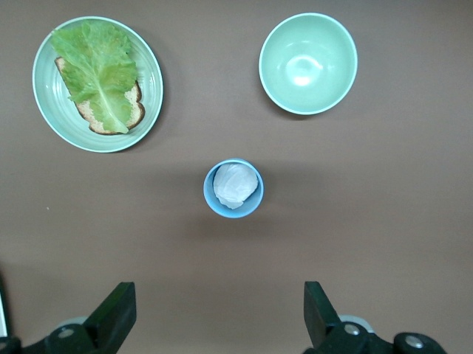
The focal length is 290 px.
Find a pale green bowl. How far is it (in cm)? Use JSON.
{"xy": [307, 57], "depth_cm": 42.7}
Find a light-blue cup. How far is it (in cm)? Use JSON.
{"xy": [252, 203], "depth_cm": 41.1}
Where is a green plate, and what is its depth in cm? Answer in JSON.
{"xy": [58, 110], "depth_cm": 44.9}
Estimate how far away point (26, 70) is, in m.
0.454
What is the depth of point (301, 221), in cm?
49.0
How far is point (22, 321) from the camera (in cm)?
53.8
